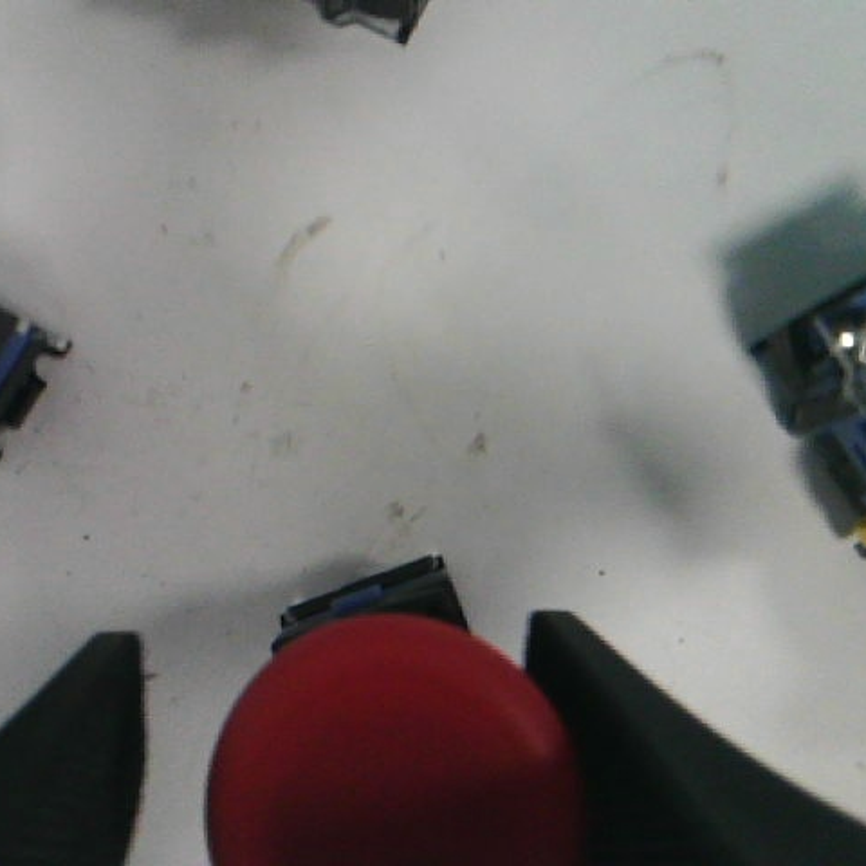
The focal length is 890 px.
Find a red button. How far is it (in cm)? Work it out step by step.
Location: (388, 740)
Opposite edges: (221, 740), (567, 740)
Apparent size = 567 - 221 = 346 px
Physical size ≈ 3.7 cm
Distance = focal length * physical size / apparent size = 890 * 3.7 / 346 = 9.5 cm
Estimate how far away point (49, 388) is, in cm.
18.0
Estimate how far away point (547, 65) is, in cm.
17.8
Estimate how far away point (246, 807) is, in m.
0.092
